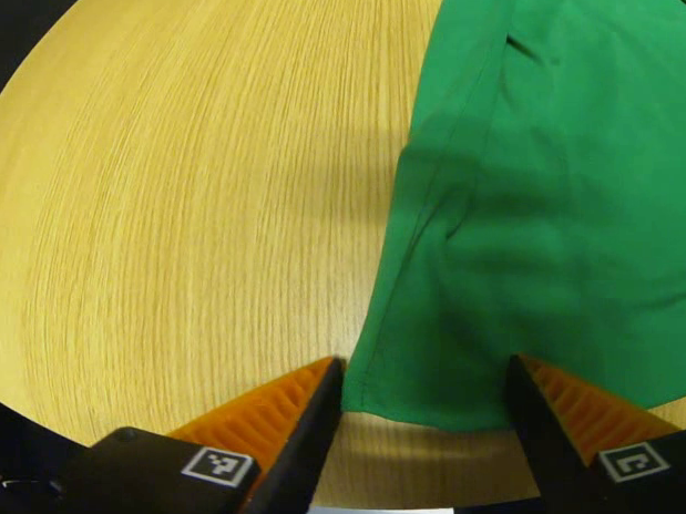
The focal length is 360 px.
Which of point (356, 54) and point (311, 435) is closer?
point (311, 435)

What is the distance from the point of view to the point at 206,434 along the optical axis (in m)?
0.101

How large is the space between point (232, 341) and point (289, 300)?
0.040m

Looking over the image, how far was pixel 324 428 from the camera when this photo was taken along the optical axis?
0.126 m

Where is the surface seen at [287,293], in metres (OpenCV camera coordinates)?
(-0.026, 0.019, 0.166)

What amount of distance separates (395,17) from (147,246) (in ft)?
0.765

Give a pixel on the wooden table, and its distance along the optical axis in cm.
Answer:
(174, 168), 19.7 cm

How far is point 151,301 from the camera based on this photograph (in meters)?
0.182

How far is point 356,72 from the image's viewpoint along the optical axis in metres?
0.184

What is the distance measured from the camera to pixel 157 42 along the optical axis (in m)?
0.237

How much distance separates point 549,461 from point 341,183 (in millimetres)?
163

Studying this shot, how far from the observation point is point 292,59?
0.198m

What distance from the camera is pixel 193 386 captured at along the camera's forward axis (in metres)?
0.170

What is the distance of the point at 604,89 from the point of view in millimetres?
147

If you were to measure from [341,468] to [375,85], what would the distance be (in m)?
0.235

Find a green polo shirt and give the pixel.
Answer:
(617, 168)

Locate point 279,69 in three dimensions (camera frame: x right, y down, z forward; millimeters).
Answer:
(-48, -132, 198)
